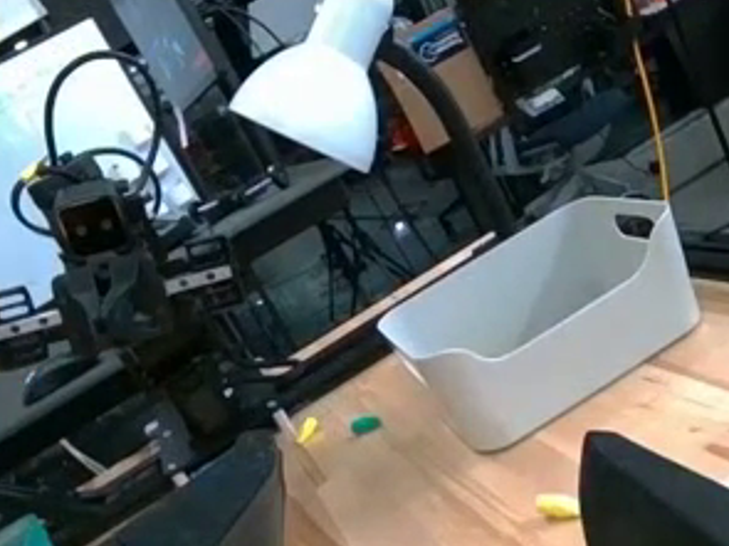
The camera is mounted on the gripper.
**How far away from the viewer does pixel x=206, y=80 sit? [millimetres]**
1212mm

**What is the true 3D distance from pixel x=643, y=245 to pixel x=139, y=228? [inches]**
14.6in

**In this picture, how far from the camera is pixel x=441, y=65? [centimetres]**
240.6cm

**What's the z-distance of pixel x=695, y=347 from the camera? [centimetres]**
50.2cm

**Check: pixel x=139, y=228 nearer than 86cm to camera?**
yes

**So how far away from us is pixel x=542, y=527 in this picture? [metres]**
0.411m

